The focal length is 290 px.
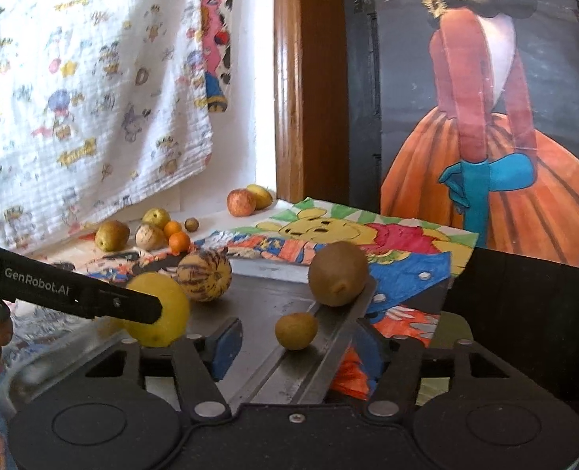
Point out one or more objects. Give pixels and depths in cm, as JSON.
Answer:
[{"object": "small brown fruit", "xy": [296, 330], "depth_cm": 18.8}]

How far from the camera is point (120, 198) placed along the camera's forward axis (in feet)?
1.511

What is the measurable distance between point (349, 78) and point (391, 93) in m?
0.138

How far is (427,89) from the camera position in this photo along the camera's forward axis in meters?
0.631

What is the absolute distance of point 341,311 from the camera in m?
0.238

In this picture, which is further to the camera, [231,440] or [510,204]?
[510,204]

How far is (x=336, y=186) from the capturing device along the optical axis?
789mm

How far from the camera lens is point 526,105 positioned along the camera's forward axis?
48.6cm

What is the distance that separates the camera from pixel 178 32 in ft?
1.553

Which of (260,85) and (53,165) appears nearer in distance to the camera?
(53,165)

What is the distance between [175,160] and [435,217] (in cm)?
62.8

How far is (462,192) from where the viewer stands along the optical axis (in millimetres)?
648

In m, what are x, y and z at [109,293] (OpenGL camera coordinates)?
(-0.092, -0.028, -0.129)

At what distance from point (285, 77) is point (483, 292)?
72.1 cm

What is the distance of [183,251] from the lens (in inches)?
16.43

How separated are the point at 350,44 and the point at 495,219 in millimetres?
619

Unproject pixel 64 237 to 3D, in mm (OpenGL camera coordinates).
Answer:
(-371, 3, -387)

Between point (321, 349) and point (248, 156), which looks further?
point (248, 156)
